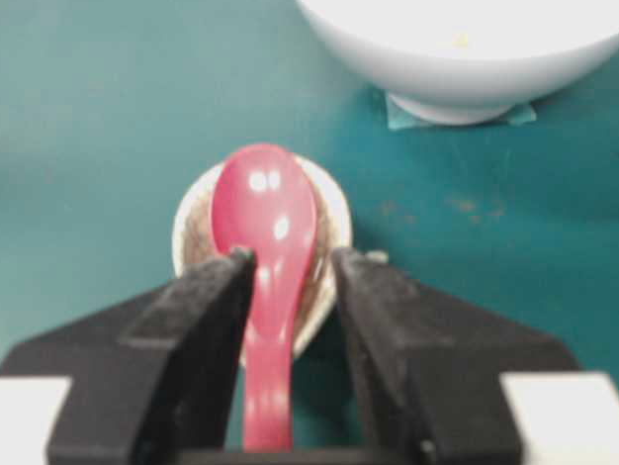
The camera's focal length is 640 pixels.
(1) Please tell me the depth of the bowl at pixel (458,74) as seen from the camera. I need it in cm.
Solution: About 22.6 cm
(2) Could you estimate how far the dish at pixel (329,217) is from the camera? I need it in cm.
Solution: About 23.6 cm
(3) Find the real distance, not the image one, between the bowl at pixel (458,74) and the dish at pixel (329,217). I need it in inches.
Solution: About 2.7 in
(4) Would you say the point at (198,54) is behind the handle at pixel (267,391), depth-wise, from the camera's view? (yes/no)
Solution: Yes
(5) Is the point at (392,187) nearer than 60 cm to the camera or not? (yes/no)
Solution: Yes
